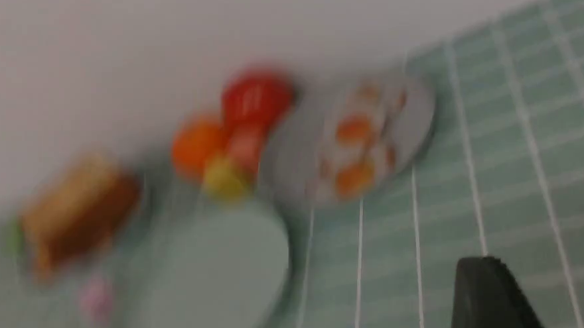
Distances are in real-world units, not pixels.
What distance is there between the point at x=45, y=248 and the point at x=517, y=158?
Going straight from the point at x=45, y=248 to the point at x=517, y=158 covers 18 inches.

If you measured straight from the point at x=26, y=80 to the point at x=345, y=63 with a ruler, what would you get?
Straight-line distance, the point at x=26, y=80 to the point at x=345, y=63: 15 inches.

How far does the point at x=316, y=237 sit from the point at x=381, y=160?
The 3D distance between the point at x=381, y=160 and the point at x=316, y=237 comes to 4 inches.

